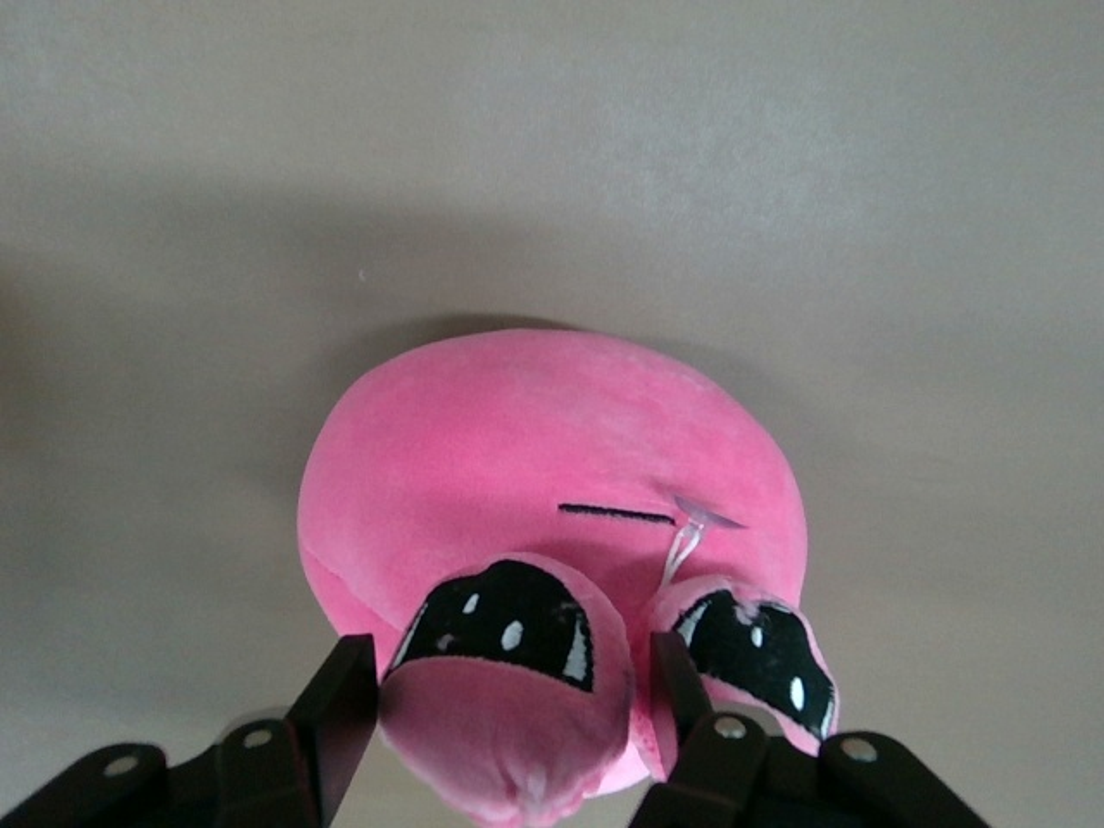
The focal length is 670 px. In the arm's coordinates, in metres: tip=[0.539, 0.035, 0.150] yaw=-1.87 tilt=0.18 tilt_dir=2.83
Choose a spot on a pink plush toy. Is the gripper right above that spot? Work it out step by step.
Pink plush toy: at (526, 501)
Spot straight below the gripper: (512, 659)
Error right in the image: about 0.003 m
Error up in the image: about 0.019 m
Image right, in the arm's axes = (cos(yaw), sin(yaw)) = (cos(-1.87), sin(-1.87)) = (-0.295, -0.956)
Image up, in the arm's axes = (-sin(yaw), cos(yaw)) = (0.956, -0.295)
Move = error right * image right + error up * image up = 0.003 * (-0.295, -0.956) + 0.019 * (0.956, -0.295) = (0.017, -0.008) m
Goal = tip + move = (0.539, 0.035) + (0.017, -0.008) = (0.556, 0.027) m
Distance to move = sqrt(0.017^2 + (-0.008)^2) = 0.019 m
Lined up (within 0.02 m)? 0.019 < 0.02, so yes
